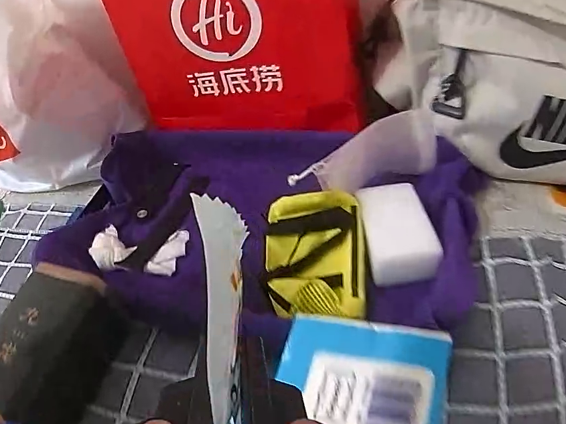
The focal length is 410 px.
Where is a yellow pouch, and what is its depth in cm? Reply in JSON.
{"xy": [312, 258], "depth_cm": 29.2}
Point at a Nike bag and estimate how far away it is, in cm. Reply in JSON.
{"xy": [550, 90], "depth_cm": 25.1}
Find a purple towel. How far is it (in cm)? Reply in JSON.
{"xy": [418, 291], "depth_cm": 26.7}
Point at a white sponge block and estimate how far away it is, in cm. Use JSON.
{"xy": [399, 234], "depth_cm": 27.7}
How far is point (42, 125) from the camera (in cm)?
39.2
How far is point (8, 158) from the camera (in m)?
0.425
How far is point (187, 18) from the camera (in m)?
0.337
